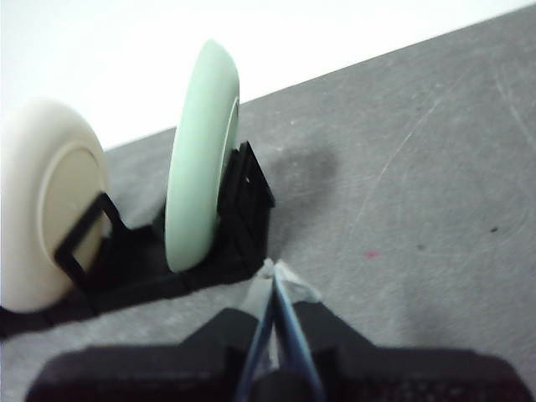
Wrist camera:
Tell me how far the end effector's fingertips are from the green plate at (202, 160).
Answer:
14.5 cm
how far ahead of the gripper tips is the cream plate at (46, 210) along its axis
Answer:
19.0 cm
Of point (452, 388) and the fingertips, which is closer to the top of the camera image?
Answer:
the fingertips
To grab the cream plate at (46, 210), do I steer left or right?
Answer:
left
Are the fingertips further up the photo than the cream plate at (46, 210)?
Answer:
no
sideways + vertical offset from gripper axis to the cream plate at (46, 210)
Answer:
19.2 cm left, 5.1 cm down
